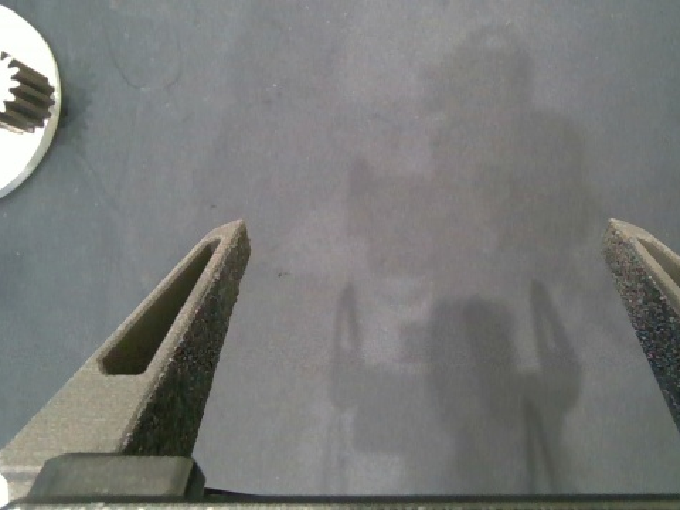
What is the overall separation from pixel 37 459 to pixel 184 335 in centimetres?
2.8

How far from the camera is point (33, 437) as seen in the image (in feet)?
0.232

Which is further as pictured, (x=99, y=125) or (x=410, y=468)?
(x=99, y=125)

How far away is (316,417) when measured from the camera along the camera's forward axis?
10.05 inches

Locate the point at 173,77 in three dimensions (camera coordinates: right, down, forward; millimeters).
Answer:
(-102, -110, 295)

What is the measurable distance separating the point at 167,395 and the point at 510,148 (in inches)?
8.73

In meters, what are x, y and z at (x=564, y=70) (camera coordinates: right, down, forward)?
(0.124, -0.103, 0.243)

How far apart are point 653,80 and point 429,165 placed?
0.129 meters

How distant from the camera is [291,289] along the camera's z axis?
0.871 feet

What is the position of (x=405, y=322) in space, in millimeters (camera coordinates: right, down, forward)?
(36, 37, 250)

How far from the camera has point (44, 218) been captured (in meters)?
0.305

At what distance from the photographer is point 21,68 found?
27.8 centimetres

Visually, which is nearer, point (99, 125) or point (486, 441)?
point (486, 441)

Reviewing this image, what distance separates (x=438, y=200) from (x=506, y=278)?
0.056 m

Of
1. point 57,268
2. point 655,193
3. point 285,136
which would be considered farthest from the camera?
point 57,268

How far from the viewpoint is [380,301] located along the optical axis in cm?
25.4

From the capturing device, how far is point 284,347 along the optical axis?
0.263 m

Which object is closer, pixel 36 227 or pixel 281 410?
pixel 281 410

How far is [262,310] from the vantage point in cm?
26.8

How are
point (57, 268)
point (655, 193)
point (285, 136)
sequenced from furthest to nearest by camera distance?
point (57, 268) > point (285, 136) > point (655, 193)

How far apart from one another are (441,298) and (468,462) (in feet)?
0.286

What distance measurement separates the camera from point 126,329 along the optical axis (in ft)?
0.295

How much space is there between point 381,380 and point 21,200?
254 mm
